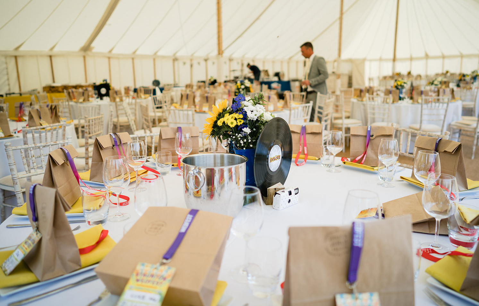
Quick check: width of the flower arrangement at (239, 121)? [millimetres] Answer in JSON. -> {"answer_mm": 235}
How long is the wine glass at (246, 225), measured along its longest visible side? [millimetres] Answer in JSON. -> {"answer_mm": 229}
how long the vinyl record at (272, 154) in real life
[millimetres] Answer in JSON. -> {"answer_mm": 263}
